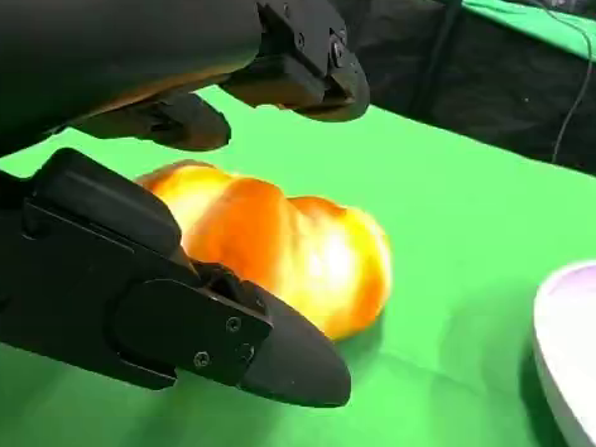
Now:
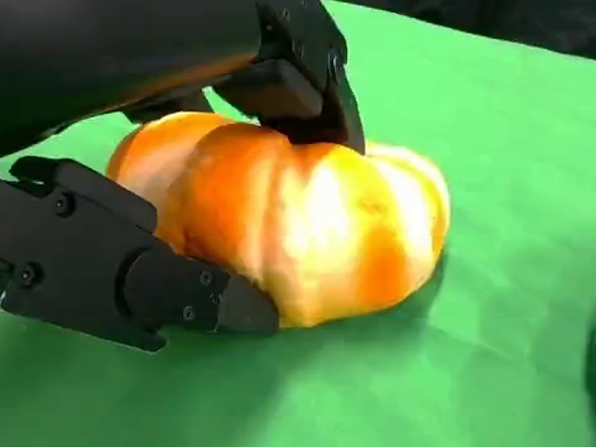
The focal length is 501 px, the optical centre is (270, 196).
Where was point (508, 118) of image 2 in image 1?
[442, 190]
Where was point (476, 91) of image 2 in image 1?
[415, 166]
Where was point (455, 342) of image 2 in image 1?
[410, 361]
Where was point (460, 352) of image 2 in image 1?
[415, 369]
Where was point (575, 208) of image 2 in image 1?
[498, 265]
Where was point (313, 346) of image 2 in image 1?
hidden
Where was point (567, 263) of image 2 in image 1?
[494, 306]
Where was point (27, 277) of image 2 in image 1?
on the gripper
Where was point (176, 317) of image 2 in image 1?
on the gripper
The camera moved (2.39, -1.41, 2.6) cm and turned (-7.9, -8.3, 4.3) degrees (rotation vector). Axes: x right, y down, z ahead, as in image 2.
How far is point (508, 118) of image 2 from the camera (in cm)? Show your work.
Same point in image 1: (442, 190)
Lens distortion: small
With the camera's turn undone = (442, 190) rotated by (7.9, 8.3, -4.3) degrees = (527, 101)
Disparity in x = 527 - 508 = 19 px
Pixels from centre = 527 - 270 = 257 px
Depth = (focal length * move right - pixels from centre * move ahead) / disparity = (501 * 2.39 - 257 * 2.6) / 19 = (1197.39 - 668.2) / 19 = 529.19 / 19 = 27.9 cm
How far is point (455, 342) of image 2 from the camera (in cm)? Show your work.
Same point in image 1: (410, 361)
Lens distortion: small
With the camera's turn undone = (410, 361) rotated by (7.9, 8.3, -4.3) degrees = (496, 280)
Disparity in y = 280 - 342 = -62 px
Pixels from centre = 280 - 196 = 84 px
Depth = (focal length * move down - pixels from centre * move ahead) / disparity = (501 * (-1.41) - 84 * 2.6) / (-62) = (-706.41 - 218.4) / (-62) = -924.81 / (-62) = 14.9 cm
